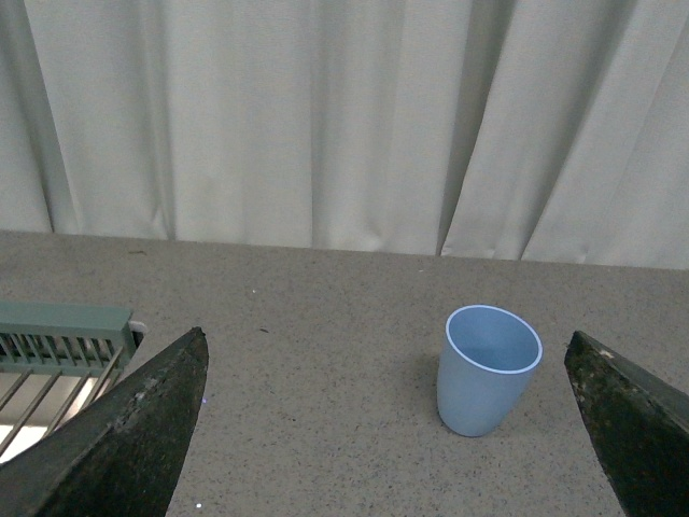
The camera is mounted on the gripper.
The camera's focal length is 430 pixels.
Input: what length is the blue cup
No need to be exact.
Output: 12 centimetres
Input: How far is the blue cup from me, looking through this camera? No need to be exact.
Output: 40 centimetres
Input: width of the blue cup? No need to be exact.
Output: 7 centimetres
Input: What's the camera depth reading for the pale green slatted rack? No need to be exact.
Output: 49 centimetres
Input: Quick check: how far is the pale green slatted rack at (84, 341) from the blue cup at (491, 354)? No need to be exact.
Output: 44 centimetres
